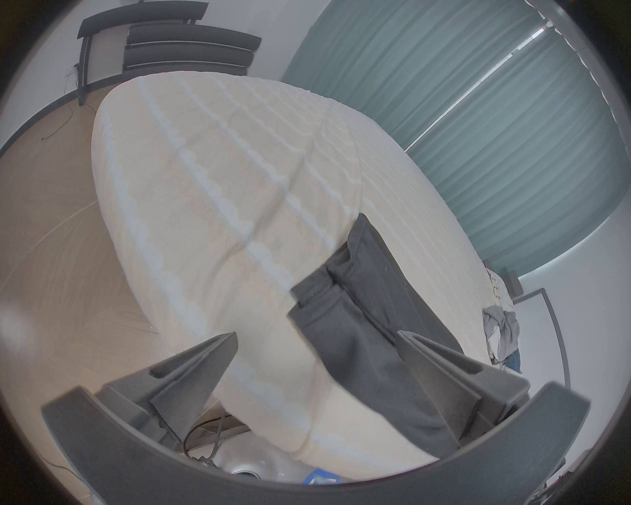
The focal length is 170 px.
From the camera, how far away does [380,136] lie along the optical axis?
2.445ft

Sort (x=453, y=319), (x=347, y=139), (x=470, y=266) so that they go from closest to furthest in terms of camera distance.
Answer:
1. (x=453, y=319)
2. (x=347, y=139)
3. (x=470, y=266)

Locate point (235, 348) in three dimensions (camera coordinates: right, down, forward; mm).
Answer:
(-48, 58, 89)

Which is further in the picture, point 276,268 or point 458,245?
point 458,245

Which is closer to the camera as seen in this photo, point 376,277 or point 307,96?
point 376,277

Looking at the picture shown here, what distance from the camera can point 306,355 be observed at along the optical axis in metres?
0.13

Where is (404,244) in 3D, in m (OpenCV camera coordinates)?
(0.171, -0.015, 0.302)

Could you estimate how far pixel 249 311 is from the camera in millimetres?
123

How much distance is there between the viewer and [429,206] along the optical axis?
0.57m

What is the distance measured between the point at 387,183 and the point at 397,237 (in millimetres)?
186

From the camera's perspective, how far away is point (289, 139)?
259 millimetres

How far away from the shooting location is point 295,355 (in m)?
0.13

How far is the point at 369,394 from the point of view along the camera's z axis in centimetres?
13.8

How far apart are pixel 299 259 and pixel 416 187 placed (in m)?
0.67

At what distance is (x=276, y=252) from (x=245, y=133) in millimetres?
195

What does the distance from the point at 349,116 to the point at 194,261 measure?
32.15 inches

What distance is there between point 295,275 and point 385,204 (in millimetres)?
272

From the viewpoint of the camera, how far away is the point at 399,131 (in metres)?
1.24

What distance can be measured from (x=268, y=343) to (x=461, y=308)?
48.1 cm

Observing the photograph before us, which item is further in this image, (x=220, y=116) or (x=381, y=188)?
(x=381, y=188)

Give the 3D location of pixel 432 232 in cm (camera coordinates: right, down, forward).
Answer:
(34.4, -5.9, 43.9)

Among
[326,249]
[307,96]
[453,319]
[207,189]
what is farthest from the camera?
[307,96]

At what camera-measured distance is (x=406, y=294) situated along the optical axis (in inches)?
8.71
